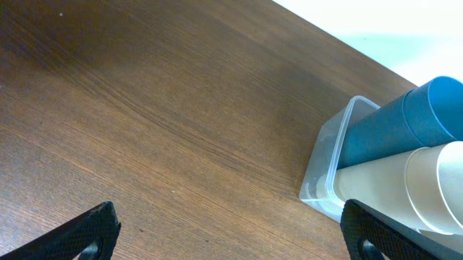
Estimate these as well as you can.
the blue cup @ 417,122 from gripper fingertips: 277 millimetres.
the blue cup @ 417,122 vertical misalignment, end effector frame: Down by 37 millimetres.
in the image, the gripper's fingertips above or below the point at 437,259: Above.
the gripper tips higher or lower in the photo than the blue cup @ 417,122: Lower.
